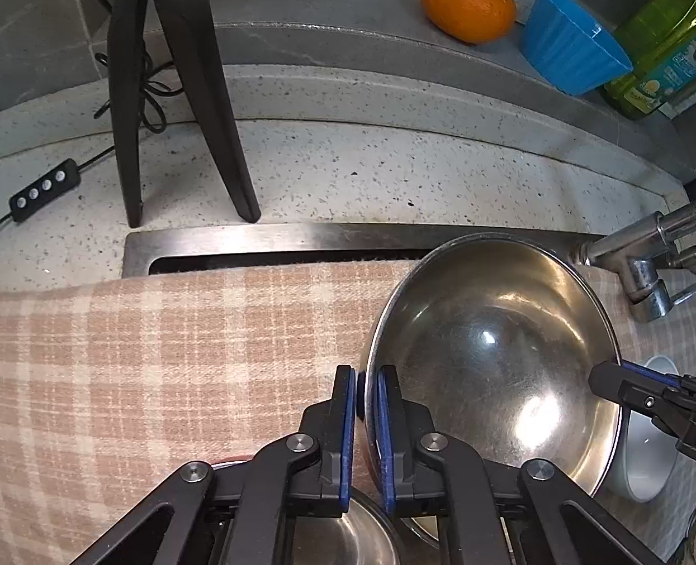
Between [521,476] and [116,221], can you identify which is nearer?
[521,476]

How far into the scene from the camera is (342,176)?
25.4 centimetres

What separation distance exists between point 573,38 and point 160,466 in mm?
410

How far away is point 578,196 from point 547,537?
0.393 meters

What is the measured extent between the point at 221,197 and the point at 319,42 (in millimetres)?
131

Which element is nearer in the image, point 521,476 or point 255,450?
point 521,476

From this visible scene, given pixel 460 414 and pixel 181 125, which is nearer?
pixel 460 414

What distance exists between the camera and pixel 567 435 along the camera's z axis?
0.143 metres

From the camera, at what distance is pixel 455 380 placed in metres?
0.151

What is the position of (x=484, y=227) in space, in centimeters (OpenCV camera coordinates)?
(11.4, -4.6, 26.9)

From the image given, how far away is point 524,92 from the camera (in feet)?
0.809

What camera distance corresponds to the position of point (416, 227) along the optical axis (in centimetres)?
25.3

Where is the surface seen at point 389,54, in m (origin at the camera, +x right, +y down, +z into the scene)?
(0.028, -0.169, 0.212)

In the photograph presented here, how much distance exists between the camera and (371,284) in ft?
0.652

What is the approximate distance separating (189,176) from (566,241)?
343mm

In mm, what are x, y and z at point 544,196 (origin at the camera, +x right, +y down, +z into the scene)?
(202, -90, 306)

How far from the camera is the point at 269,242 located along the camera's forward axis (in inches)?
8.76

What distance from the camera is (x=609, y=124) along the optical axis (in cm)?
27.4

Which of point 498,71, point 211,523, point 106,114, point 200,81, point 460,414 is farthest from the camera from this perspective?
point 498,71

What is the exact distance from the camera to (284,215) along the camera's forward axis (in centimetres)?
23.4

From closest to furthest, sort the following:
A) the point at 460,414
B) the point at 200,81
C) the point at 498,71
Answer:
the point at 200,81
the point at 460,414
the point at 498,71

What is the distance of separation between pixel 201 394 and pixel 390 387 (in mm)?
109

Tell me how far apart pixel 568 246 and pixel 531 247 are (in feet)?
0.628
